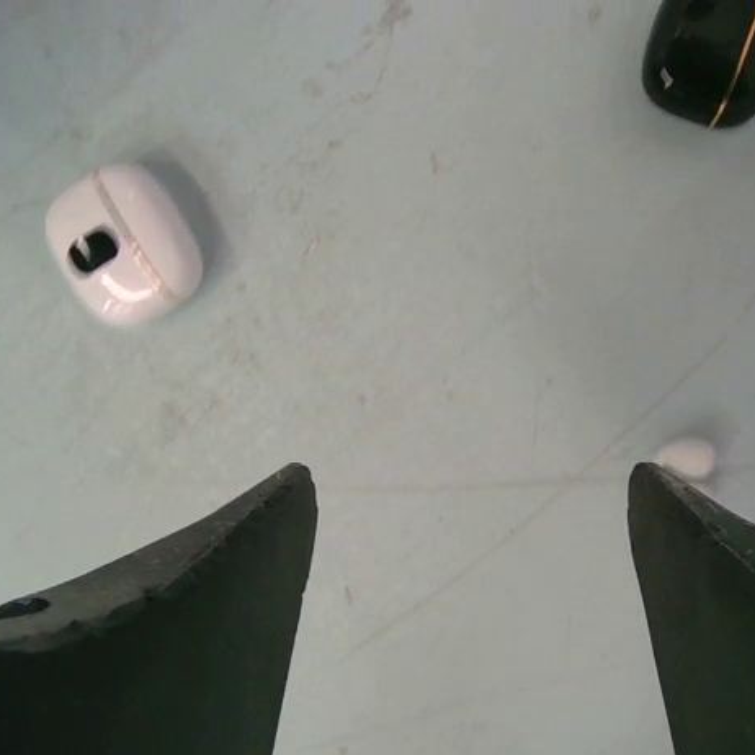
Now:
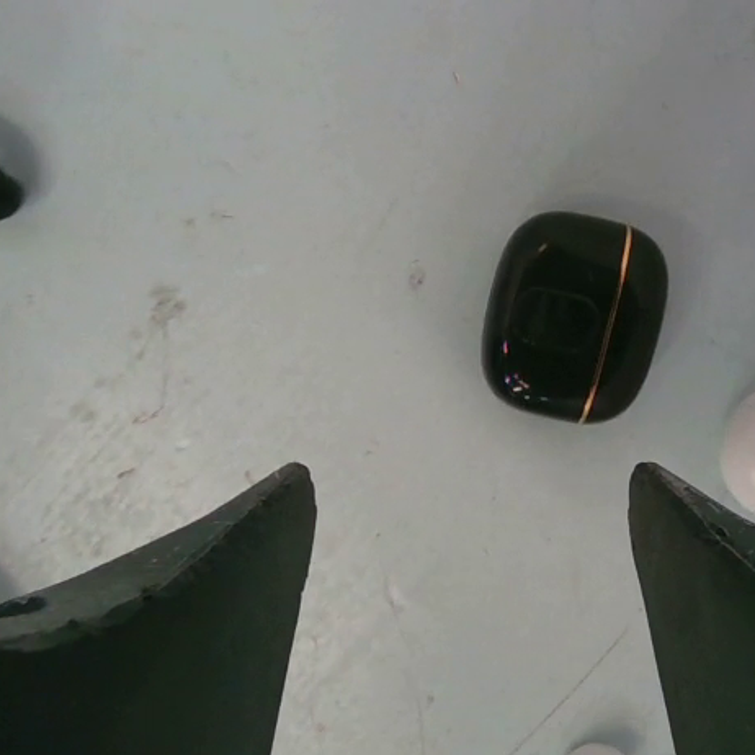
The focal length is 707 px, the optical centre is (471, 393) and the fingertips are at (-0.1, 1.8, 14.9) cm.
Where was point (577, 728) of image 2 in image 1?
[674, 424]
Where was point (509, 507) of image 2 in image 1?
[640, 212]
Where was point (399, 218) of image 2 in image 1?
out of view
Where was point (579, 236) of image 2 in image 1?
out of view
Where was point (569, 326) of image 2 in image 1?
[717, 33]
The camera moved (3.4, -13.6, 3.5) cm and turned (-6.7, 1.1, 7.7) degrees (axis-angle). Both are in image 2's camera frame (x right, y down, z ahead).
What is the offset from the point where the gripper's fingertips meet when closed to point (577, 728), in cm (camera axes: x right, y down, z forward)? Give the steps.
In image 1: (674, 424)
Lens distortion: small
With the camera's turn undone = (674, 424) rotated by (6.7, -1.1, -7.7) degrees = (657, 315)
Parallax in y = 315 - 728 = -413 px
Pixels from centre = 315 - 393 = -78 px
Depth = (focal length * move down - pixels from centre * move ahead) / parallax = (707 * (-13.6) - (-78) * 3.5) / (-413) = (-9615.2 - (-273)) / (-413) = -9342.2 / (-413) = 22.6 cm
Right of the camera = (x - centre x) * depth / focal length = (577 - 471) * 22.6 / 707 = 3.4 cm
Down from the camera = (y - centre y) * depth / focal length = (728 - 393) * 22.6 / 707 = 10.7 cm
From the fingertips = (right, down, depth) - fingertips = (3.4, 10.7, 22.6) - (-0.1, 1.8, 14.9) = (3.5, 8.9, 7.7) cm
Between the fingers? no
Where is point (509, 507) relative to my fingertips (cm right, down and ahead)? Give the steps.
In image 1: (640, 212)
Lens distortion: small
With the camera's turn undone = (640, 212) rotated by (6.7, -1.1, -7.7) degrees = (600, 101)
Parallax in y = 101 - 507 = -406 px
Pixels from centre = 101 - 393 = -292 px
Depth = (focal length * move down - pixels from centre * move ahead) / parallax = (707 * (-13.6) - (-292) * 3.5) / (-406) = (-9615.2 - (-1022)) / (-406) = -8593.2 / (-406) = 21.2 cm
Right of the camera = (x - centre x) * depth / focal length = (509 - 471) * 21.2 / 707 = 1.1 cm
Down from the camera = (y - centre y) * depth / focal length = (507 - 393) * 21.2 / 707 = 3.4 cm
From the fingertips = (right, down, depth) - fingertips = (1.1, 3.4, 21.2) - (-0.1, 1.8, 14.9) = (1.2, 1.6, 6.3) cm
Between the fingers? no
